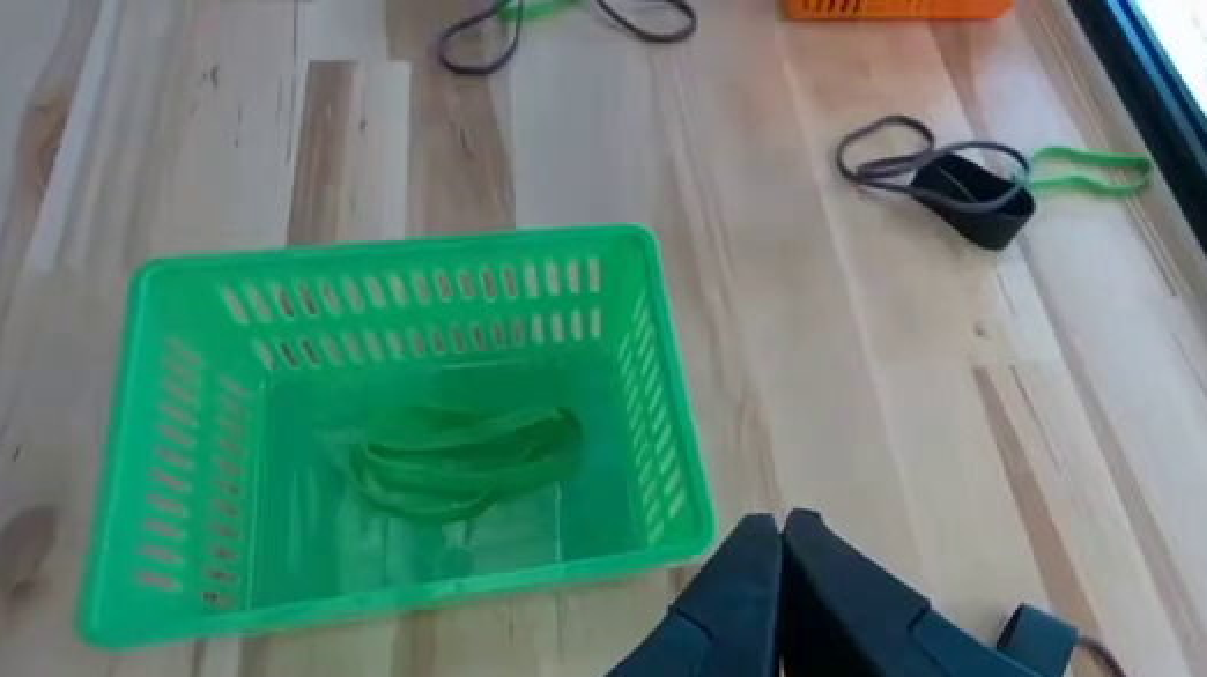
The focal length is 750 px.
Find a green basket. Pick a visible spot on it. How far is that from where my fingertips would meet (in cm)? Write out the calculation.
Where the fingertips would meet: at (789, 544), depth ≈ 10.9 cm
Green basket: at (297, 338), depth ≈ 24.8 cm
Ahead = object depth - fingertip depth = 24.8 - 10.9 = 13.9 cm
Right of the fingertips ≈ -15.0 cm
Down from the fingertips ≈ -4.4 cm
Straight-line distance = √(ahead² + right² + down²) = √(13.9² + (-15.0)² + (-4.4)²) = 20.9 cm
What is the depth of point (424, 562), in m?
0.24
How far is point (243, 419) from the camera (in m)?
0.25
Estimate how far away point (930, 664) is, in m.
0.06
